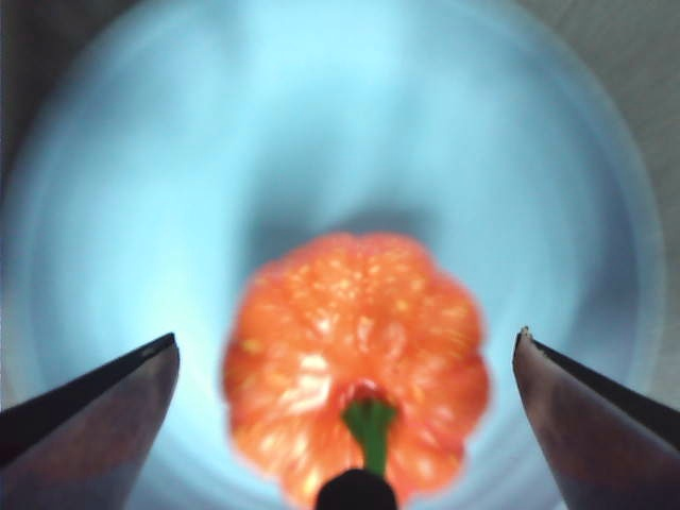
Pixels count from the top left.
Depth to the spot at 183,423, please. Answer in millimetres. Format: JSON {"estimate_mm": 180}
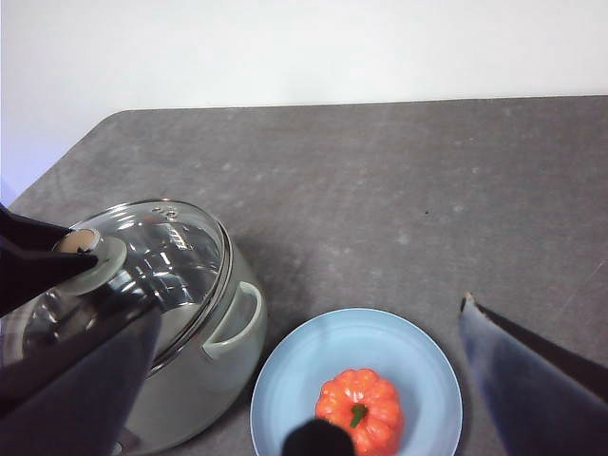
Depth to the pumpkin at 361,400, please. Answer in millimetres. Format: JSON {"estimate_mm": 372}
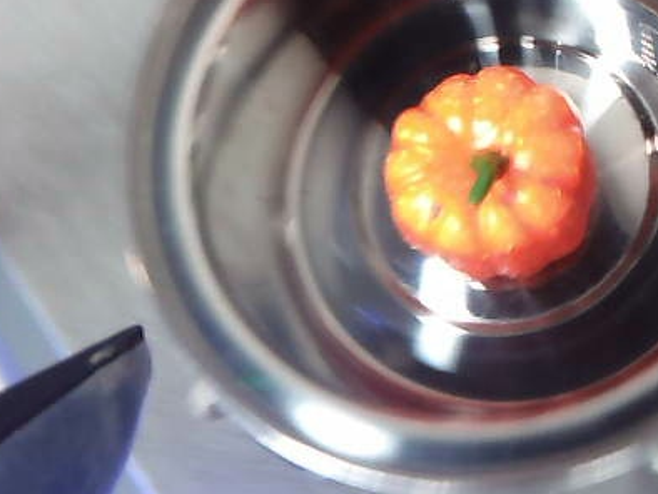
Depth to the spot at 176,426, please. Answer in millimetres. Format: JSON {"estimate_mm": 396}
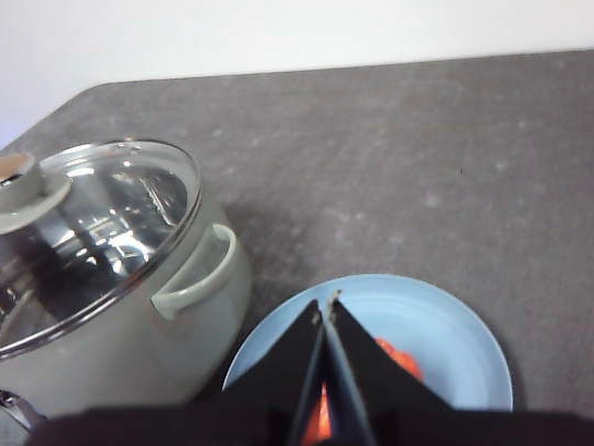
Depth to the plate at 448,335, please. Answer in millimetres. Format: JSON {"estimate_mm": 368}
